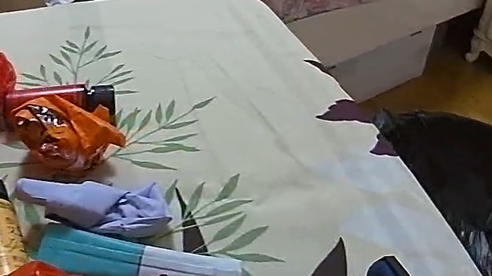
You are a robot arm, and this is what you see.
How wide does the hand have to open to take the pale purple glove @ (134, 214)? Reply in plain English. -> I'd put it at 2.3 cm.
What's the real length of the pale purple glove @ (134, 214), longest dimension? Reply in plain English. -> around 5.9 cm
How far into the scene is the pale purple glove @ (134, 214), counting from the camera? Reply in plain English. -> The depth is 20.7 cm.
